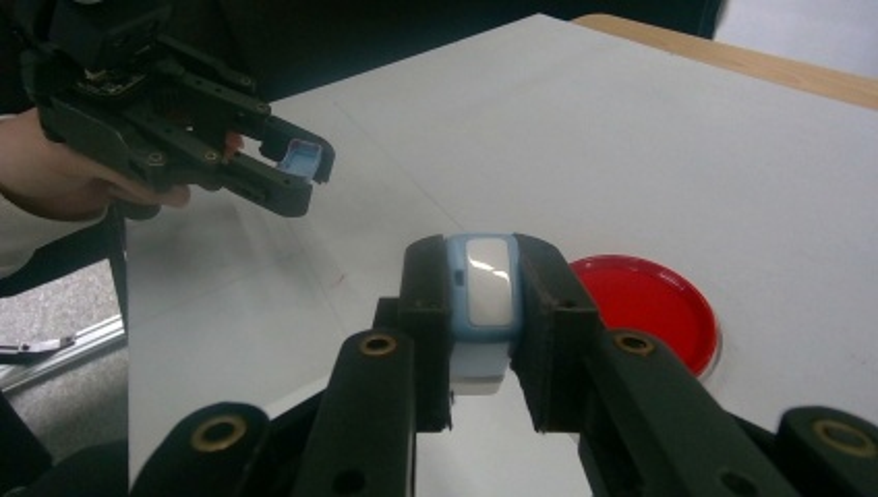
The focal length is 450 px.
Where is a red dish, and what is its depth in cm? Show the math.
Pixel: (653, 305)
Edges: (574, 261), (716, 341)
Size in the image = sqrt((716 - 574)^2 + (341 - 261)^2) = 163 px
True size ≈ 7.0 cm
Depth = focal length * true size / size in the image = 450 * 7.0 / 163 = 19.3 cm
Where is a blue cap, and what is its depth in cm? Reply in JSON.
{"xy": [303, 158], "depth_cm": 22.7}
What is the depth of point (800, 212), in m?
0.252
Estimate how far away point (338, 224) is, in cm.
30.1
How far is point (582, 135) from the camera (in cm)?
34.3
